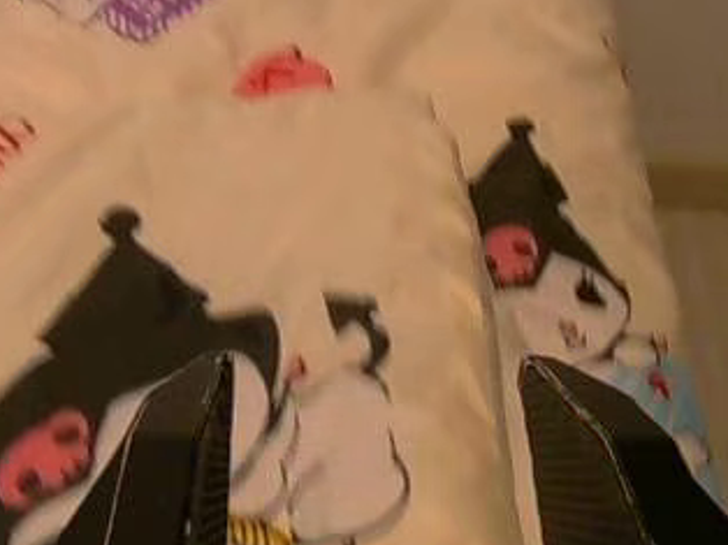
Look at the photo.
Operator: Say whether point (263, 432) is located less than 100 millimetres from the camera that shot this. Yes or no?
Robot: No
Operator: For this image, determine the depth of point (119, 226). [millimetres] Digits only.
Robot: 467
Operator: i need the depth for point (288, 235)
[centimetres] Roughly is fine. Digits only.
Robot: 44
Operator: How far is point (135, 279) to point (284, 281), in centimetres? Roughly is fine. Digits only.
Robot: 8
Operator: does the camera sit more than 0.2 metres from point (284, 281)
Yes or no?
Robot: Yes
